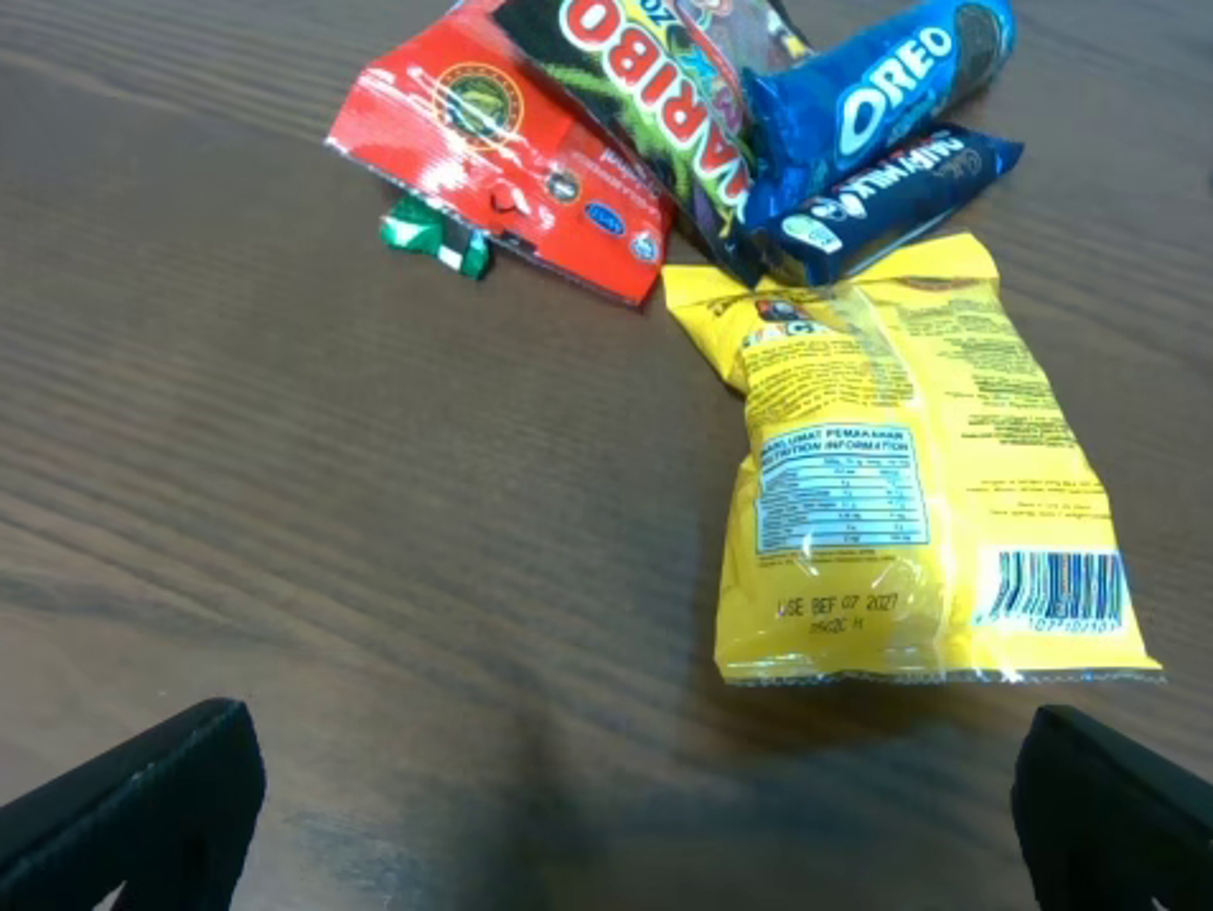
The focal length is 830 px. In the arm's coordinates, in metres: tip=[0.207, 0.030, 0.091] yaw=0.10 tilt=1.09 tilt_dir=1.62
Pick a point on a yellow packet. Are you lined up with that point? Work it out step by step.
Yellow packet: pixel (921, 566)
Spot straight below the gripper: (580, 888)
Offset right in the picture ≈ 0.076 m
Offset up in the picture ≈ 0.063 m
Picture right, in the arm's axes = (cos(yaw), sin(yaw)) = (cos(0.10), sin(0.10)) = (0.995, 0.100)
Picture up, in the arm's axes = (-sin(yaw), cos(yaw)) = (-0.100, 0.995)
Move = offset right · picture right + offset up · picture up = 0.076 · (0.995, 0.100) + 0.063 · (-0.100, 0.995) = (0.069, 0.070) m
New position = tip + move = (0.207, 0.030) + (0.069, 0.070) = (0.276, 0.100) m
Distance to move = √(0.069² + 0.070²) = 0.098 m
Lined up (within 0.02 m)? 0.098 ≥ 0.02, so no
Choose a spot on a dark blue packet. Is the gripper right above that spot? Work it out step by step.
Dark blue packet: pixel (876, 209)
Spot straight below the gripper: (580, 888)
Offset right in the picture ≈ 0.091 m
Offset up in the picture ≈ 0.205 m
Picture right, in the arm's axes = (cos(yaw), sin(yaw)) = (cos(0.10), sin(0.10)) = (0.995, 0.100)
Picture up, in the arm's axes = (-sin(yaw), cos(yaw)) = (-0.100, 0.995)
Move = offset right · picture right + offset up · picture up = 0.091 · (0.995, 0.100) + 0.205 · (-0.100, 0.995) = (0.070, 0.213) m
New position = tip + move = (0.207, 0.030) + (0.070, 0.213) = (0.277, 0.243) m
Distance to move = √(0.070² + 0.213²) = 0.224 m
Lined up (within 0.02 m)? 0.224 ≥ 0.02, so no
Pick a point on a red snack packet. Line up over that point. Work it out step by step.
Red snack packet: pixel (453, 123)
Spot straight below the gripper: (580, 888)
Offset right in the picture ≈ -0.051 m
Offset up in the picture ≈ 0.210 m
Picture right, in the arm's axes = (cos(yaw), sin(yaw)) = (cos(0.10), sin(0.10)) = (0.995, 0.100)
Picture up, in the arm's axes = (-sin(yaw), cos(yaw)) = (-0.100, 0.995)
Move = offset right · picture right + offset up · picture up = -0.051 · (0.995, 0.100) + 0.210 · (-0.100, 0.995) = (-0.072, 0.204) m
New position = tip + move = (0.207, 0.030) + (-0.072, 0.204) = (0.135, 0.234) m
Distance to move = √((-0.072)² + 0.204²) = 0.216 m
Lined up before the move (within 0.02 m)? 0.216 ≥ 0.02, so no
